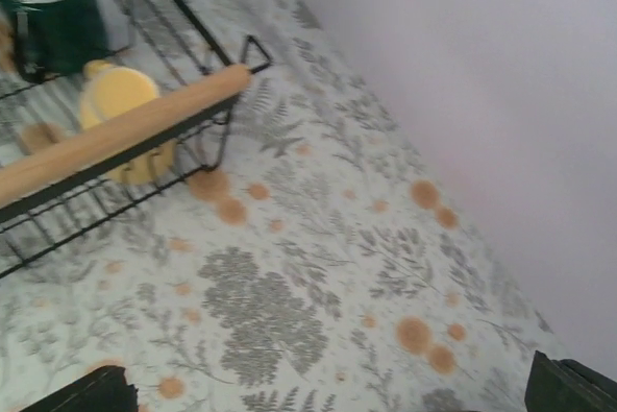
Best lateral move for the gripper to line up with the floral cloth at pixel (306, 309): left.
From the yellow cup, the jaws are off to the right as seen in the photo.
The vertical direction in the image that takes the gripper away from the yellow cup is down.
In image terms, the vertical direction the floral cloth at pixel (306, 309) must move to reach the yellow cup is up.
